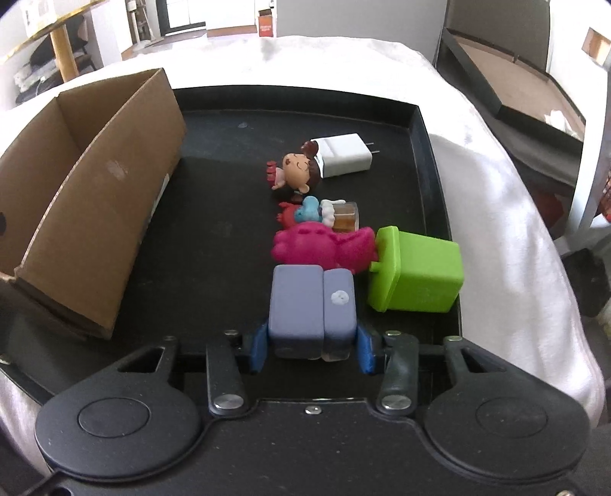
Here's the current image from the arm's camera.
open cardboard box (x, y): (99, 214)
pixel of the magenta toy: (325, 246)
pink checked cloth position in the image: No pink checked cloth in view.
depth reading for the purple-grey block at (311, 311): 110 mm.
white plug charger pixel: (346, 155)
